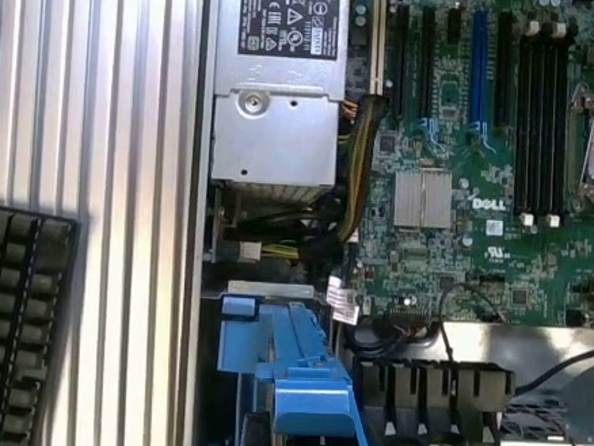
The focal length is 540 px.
Prompt: Report the depth value at the spot at pixel (403,12). Roughly is fine.
Response: 41 cm

Prompt: What is the depth value of the spot at pixel (72,176)? Roughly is fine.
Response: 42 cm

Prompt: What distance is there between the spot at pixel (433,73) and the spot at pixel (426,145)? Roughly is fine.
Response: 5 cm

Prompt: need distance the spot at pixel (72,176) to the spot at pixel (442,415)
Roughly is fine.
Response: 33 cm

Prompt: For this photo, is the spot at pixel (213,227) or the spot at pixel (433,73) closer to the camera?
Response: the spot at pixel (213,227)

Prompt: is the camera less than 70 cm away from the spot at pixel (426,145)
Response: yes

